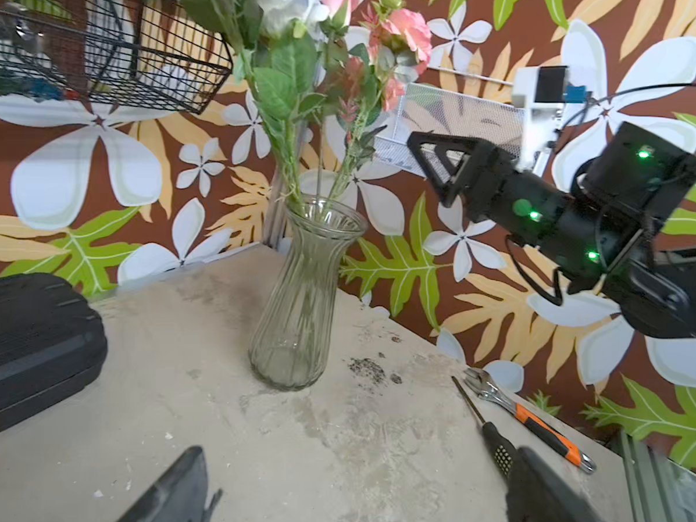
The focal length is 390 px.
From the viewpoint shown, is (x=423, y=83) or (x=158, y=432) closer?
(x=158, y=432)

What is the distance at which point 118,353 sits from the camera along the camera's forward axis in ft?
1.54

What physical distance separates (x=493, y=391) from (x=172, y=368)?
45.7 cm

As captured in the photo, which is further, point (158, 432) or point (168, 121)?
point (168, 121)

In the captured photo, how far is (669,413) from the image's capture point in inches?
23.16

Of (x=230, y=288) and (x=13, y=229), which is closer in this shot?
(x=13, y=229)

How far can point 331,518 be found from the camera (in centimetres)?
37.7

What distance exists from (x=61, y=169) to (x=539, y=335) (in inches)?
28.50

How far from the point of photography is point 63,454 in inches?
14.03

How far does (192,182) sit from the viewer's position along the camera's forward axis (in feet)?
2.12

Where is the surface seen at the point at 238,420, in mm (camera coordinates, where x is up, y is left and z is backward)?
(-164, 120, -439)

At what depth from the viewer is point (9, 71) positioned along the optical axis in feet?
0.88

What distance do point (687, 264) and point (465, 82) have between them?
1.421ft

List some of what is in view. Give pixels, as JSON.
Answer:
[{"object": "clear ribbed vase", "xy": [303, 304]}]

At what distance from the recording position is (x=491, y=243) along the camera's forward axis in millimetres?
661

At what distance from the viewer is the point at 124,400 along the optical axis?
421 millimetres

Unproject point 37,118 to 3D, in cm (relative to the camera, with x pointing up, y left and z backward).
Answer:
(14.4, 33.3, -42.4)

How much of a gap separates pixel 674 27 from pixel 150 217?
0.76 metres
